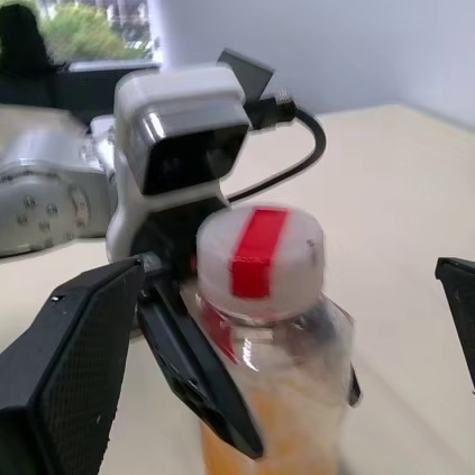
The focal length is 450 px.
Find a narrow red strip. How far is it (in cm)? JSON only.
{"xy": [249, 266], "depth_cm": 12.7}
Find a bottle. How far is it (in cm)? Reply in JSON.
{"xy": [277, 331], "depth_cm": 13.4}
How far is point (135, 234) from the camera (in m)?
0.206
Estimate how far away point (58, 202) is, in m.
0.246
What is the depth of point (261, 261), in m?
0.127
